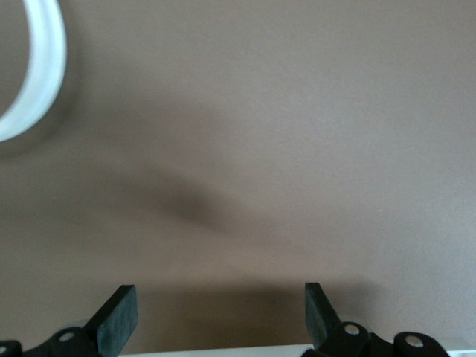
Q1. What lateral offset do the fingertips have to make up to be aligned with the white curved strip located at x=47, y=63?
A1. 114 mm left

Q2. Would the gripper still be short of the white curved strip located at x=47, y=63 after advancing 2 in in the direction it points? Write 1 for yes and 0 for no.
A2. 0

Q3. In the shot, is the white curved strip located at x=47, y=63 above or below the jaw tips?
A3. above

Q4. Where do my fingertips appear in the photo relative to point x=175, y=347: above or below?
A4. above

